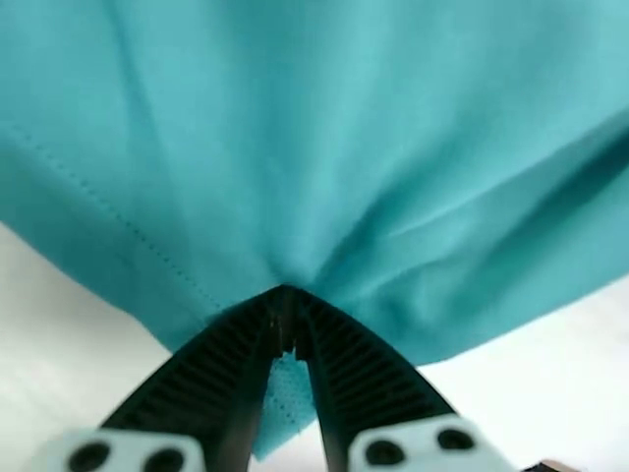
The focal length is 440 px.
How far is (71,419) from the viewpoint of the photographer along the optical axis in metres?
0.123

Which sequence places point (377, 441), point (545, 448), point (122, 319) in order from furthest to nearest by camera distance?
point (545, 448), point (122, 319), point (377, 441)

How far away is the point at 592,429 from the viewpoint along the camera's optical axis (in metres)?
0.153

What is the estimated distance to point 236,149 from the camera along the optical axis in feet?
0.349

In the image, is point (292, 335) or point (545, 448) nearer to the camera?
point (292, 335)

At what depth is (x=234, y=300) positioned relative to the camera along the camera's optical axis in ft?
0.403

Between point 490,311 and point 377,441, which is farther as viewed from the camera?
point 490,311

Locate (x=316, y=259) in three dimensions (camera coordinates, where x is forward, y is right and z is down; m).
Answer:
(0.121, 0.001, 0.006)

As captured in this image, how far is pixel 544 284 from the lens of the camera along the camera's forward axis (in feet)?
0.383

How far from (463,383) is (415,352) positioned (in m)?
0.019

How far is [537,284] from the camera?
11.7 centimetres

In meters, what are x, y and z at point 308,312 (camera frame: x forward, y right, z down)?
(0.112, -0.001, 0.019)

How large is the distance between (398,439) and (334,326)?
3.5cm

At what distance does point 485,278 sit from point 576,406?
0.062 m

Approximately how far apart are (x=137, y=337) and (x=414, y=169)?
0.261 ft

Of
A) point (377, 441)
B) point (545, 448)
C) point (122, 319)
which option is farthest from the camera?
point (545, 448)

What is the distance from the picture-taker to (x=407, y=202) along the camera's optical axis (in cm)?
11.4

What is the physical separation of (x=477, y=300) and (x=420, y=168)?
4.0 cm

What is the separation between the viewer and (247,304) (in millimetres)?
116

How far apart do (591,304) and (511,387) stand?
1.38 inches

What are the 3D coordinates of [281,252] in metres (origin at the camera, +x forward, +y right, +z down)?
(0.119, -0.008, 0.004)

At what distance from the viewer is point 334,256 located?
121mm
